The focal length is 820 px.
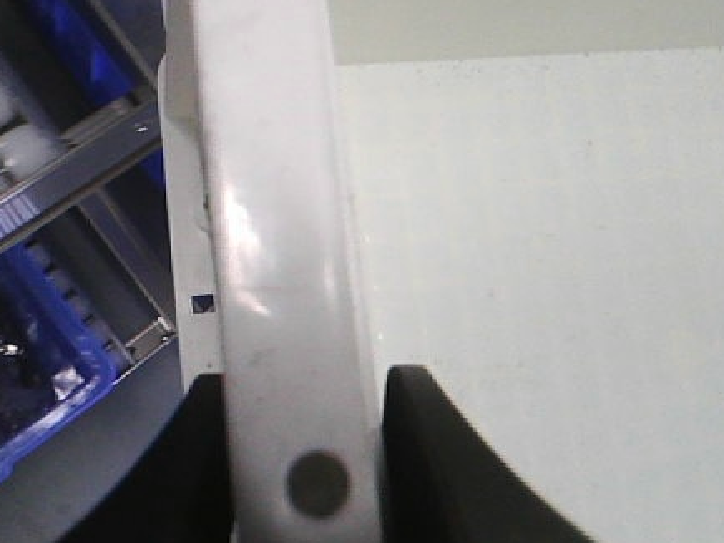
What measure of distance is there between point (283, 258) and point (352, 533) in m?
0.029

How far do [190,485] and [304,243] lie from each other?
28 millimetres

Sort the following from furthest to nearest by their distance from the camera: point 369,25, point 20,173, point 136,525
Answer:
point 20,173 > point 369,25 > point 136,525

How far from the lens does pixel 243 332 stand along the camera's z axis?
0.280 ft

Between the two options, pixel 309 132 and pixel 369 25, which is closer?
pixel 309 132

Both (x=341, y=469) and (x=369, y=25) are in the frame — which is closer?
(x=341, y=469)

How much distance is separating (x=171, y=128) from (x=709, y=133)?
0.218 meters

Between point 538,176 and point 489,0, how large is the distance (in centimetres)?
7.6

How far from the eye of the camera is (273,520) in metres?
0.084

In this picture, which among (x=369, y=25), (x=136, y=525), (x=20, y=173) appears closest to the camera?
(x=136, y=525)

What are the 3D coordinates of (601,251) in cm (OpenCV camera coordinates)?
(9.2, -0.8, 32.5)

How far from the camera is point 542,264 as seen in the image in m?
0.322

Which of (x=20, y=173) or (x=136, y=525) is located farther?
(x=20, y=173)

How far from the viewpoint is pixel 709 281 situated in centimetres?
33.1

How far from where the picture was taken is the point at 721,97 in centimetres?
34.5

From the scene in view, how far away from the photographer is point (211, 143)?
0.089m

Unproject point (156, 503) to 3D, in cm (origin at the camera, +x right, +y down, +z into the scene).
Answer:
(-2.1, 2.4, 8.4)

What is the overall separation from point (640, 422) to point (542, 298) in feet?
0.186

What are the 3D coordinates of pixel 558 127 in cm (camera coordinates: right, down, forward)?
(7.8, -5.7, 32.9)

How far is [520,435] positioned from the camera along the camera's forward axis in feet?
1.013

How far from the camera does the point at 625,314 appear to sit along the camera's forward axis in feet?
1.056

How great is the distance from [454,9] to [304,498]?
0.231 m

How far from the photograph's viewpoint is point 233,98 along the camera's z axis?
0.294ft
